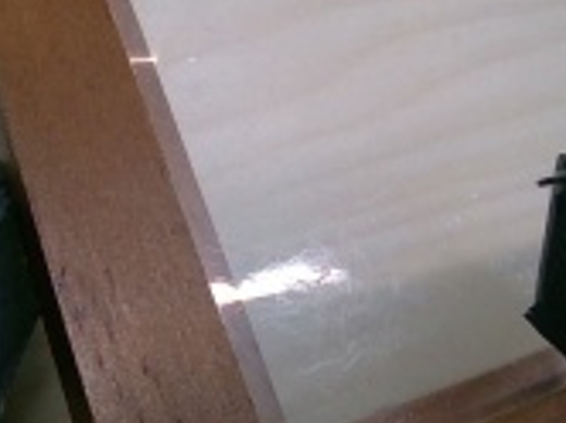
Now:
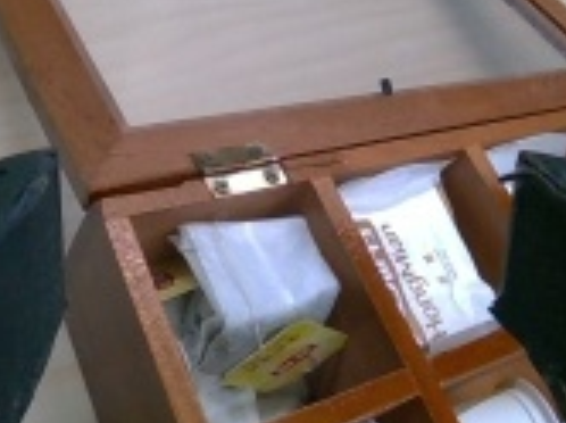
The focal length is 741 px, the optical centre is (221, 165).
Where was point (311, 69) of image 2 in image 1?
[543, 131]
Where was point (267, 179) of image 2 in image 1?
out of view
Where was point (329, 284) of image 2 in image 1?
out of view
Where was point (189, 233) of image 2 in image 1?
out of view
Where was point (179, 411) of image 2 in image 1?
out of view
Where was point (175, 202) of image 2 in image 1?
out of view
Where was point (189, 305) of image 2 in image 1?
out of view
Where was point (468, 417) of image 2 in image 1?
out of view
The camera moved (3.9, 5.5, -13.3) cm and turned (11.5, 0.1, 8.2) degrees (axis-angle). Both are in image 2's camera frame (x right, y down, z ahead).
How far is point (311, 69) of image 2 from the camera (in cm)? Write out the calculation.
Same point in image 1: (543, 131)
Lens distortion: small
Without the rotation = (543, 131) rotated by (-11.5, -0.1, -8.2) degrees = (545, 234)
Shift in x = 545 - 311 = 234 px
Pixels from centre = 545 - 221 = 324 px
Depth = (focal length · move right - pixels from centre · move ahead) / shift = (741 · 3.9 - 324 · (-13.3)) / 234 = (2889.9 - (-4309.2)) / 234 = 7199.1 / 234 = 30.8 cm
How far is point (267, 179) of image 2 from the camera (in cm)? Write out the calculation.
Same point in image 1: out of view, so can't triangulate
Depth by eye ≈ 20.2 cm
